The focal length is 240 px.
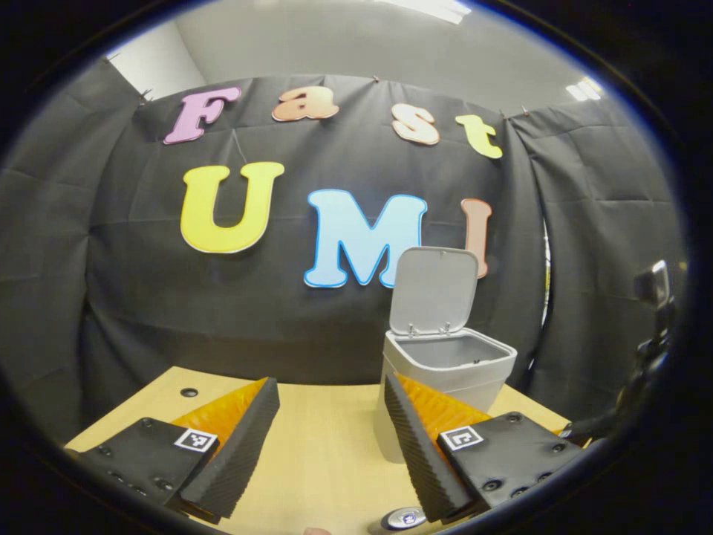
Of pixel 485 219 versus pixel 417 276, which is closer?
pixel 417 276

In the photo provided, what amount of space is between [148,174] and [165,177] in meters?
0.092

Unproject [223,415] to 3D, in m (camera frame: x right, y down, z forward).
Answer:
(-0.059, 0.078, 0.076)

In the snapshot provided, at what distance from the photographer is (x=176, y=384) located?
48.7 cm

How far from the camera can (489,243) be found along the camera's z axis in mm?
828

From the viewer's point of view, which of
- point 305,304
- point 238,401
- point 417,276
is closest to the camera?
point 238,401

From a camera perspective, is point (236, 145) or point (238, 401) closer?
point (238, 401)

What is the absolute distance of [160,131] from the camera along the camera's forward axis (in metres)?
0.516

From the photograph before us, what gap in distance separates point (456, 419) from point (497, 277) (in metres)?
0.908

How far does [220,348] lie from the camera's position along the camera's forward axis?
634 mm

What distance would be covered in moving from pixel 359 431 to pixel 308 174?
32.50 inches

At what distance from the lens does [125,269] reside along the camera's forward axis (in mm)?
529

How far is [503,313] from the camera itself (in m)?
0.837

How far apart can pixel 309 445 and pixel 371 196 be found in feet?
2.621

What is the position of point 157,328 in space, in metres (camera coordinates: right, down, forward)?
(-0.670, 0.237, 0.574)

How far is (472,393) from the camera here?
30.6 cm

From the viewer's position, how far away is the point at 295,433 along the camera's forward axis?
41.1 centimetres

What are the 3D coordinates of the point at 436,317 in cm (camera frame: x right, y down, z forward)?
(18.9, 13.0, 52.2)

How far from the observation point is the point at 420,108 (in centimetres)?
75.3

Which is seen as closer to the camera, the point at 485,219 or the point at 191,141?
the point at 191,141

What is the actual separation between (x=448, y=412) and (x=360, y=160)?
78.4 centimetres

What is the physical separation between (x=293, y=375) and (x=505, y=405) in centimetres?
70.9

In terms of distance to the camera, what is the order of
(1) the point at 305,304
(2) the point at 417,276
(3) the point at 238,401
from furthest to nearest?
1. (1) the point at 305,304
2. (2) the point at 417,276
3. (3) the point at 238,401
